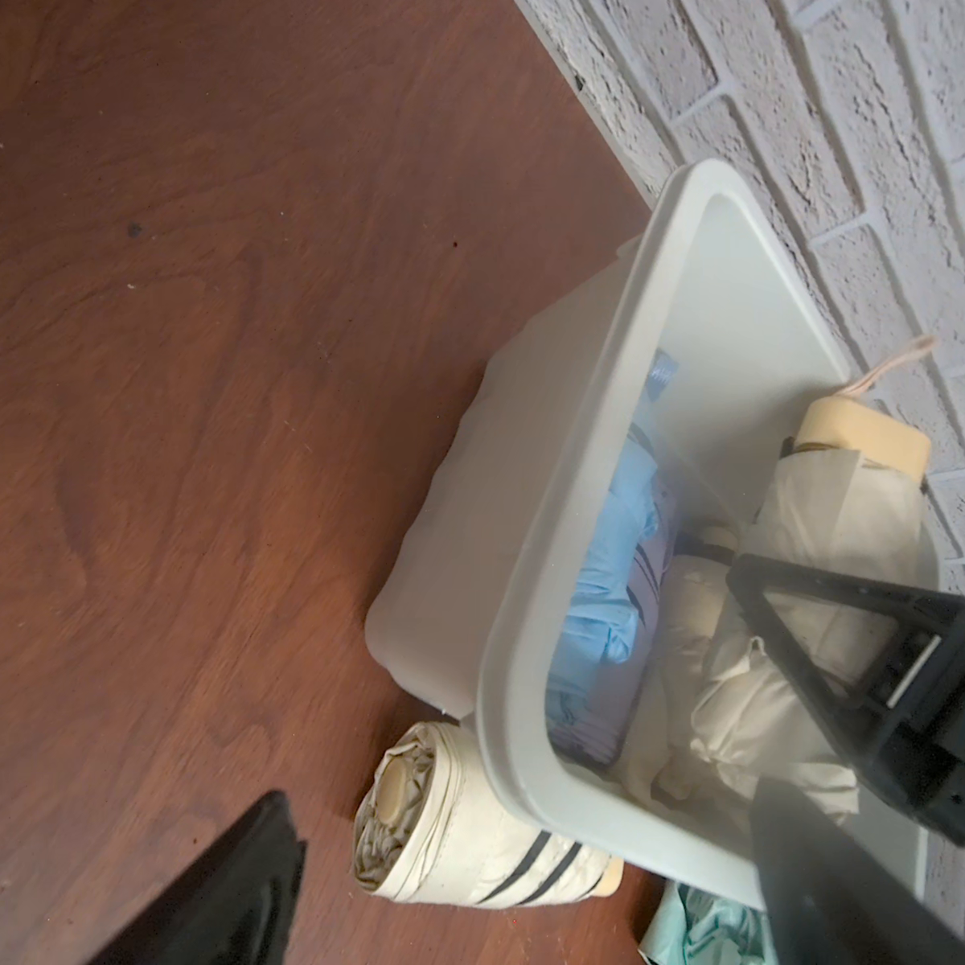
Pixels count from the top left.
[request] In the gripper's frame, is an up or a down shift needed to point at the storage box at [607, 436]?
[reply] Up
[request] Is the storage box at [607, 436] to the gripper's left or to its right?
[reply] Right
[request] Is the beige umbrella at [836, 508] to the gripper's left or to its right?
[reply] Right
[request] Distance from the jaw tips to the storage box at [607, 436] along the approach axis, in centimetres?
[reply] ~7.3 cm
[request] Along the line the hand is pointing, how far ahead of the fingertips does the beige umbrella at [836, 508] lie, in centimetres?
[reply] ~14.9 cm
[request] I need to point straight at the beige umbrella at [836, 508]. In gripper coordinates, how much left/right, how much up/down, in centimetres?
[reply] Right 13.4 cm / down 2.4 cm
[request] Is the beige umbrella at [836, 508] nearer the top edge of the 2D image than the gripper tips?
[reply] Yes
